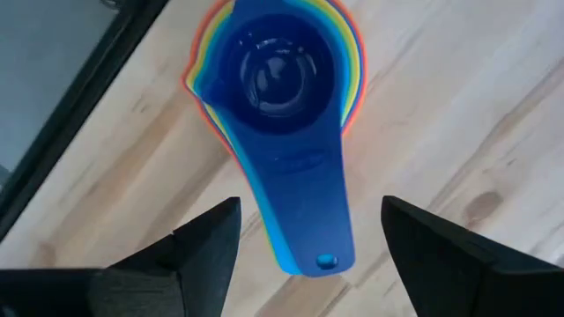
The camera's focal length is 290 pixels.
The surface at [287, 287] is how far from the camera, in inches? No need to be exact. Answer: 8 inches
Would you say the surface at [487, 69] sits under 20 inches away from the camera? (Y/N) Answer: Y
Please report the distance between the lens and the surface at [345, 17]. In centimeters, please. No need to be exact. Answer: 13 centimeters
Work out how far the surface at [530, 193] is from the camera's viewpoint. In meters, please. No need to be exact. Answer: 0.19 meters
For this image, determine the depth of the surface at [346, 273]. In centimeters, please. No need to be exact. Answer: 21 centimeters
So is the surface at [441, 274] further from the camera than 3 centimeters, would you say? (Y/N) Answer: Y
